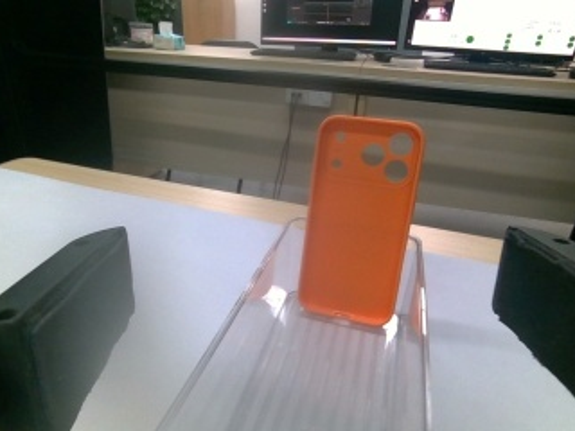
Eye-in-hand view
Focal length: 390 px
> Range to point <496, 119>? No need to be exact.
1.3m
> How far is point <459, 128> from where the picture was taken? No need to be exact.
1.4m
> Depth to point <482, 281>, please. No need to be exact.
0.4m
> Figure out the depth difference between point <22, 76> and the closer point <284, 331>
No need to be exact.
1.0m
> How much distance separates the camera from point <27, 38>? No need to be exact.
1.2m
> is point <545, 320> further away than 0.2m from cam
no
